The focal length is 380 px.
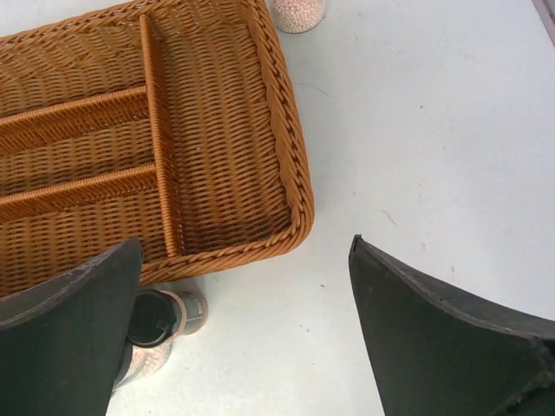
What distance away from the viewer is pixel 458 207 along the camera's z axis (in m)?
0.37

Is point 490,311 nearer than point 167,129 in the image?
Yes

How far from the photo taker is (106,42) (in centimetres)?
40.4

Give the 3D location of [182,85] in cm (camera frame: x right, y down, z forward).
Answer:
(-10.7, -13.8, 41.2)

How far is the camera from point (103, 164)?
0.40 m

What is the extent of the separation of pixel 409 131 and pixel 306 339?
229 millimetres

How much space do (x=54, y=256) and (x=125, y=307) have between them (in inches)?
12.04

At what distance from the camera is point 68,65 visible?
42.3 centimetres

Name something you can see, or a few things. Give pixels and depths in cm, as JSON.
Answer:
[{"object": "tiny dark bottle", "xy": [163, 316], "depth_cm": 25.8}]

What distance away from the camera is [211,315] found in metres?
0.36

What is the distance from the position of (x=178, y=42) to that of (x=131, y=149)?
0.14 m

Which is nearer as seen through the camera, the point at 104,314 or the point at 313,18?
the point at 104,314

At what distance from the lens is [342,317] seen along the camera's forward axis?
34.9cm

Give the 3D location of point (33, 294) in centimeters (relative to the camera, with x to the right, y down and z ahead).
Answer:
(-6.0, 2.1, 8.7)

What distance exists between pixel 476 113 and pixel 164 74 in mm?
330

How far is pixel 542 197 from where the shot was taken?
364mm

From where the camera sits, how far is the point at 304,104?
0.41 meters
